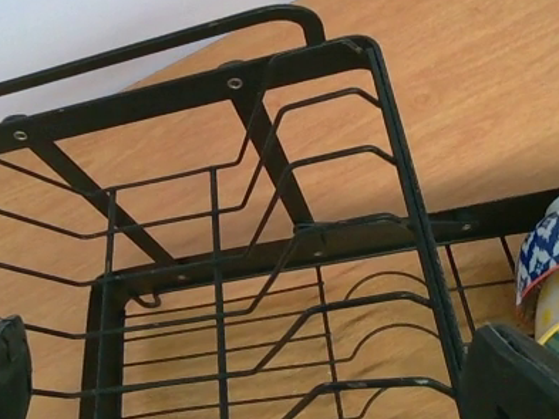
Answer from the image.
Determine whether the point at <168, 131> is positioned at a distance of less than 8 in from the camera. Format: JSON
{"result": false}
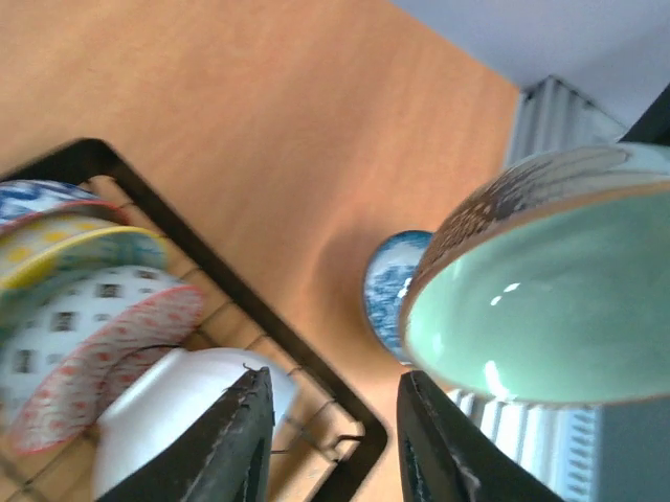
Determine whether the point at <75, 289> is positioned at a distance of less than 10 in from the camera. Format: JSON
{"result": true}
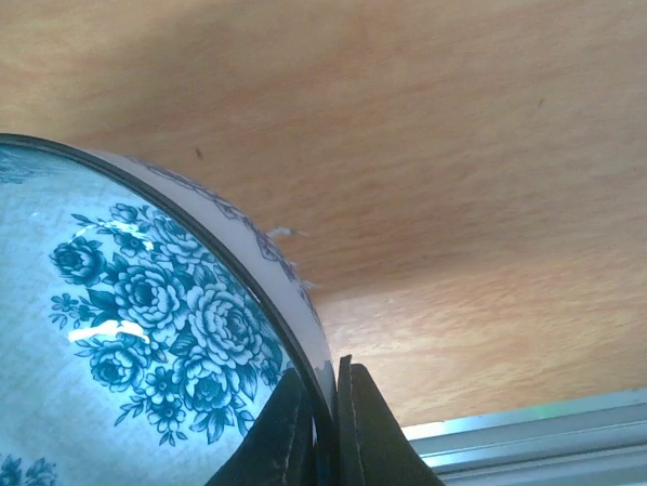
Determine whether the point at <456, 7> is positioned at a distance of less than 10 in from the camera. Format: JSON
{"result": true}
